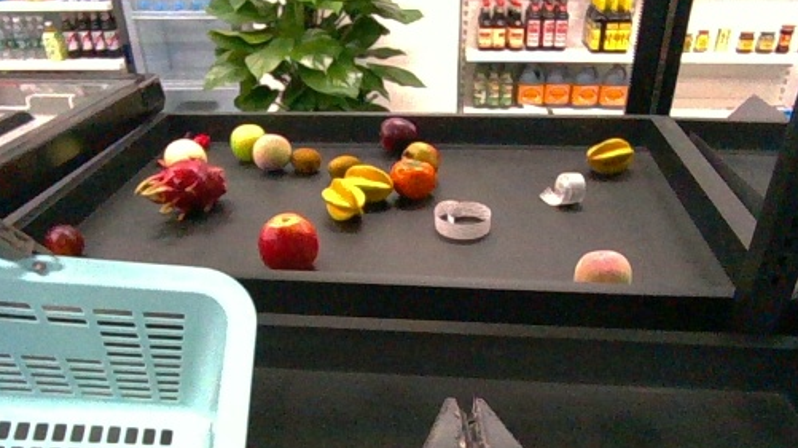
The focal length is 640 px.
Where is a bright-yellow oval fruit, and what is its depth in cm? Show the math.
Position in the image: (610, 157)
Edges: (592, 167), (632, 147)
Size in pixels = √((632 - 592)² + (167 - 147)²) = 45 px
Real size ≈ 9.2 cm
Depth = focal length · real size / size in pixels = 640 · 9.2 / 45 = 130.8 cm
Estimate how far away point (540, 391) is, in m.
0.790
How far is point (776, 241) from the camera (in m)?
0.737
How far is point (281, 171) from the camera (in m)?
1.392
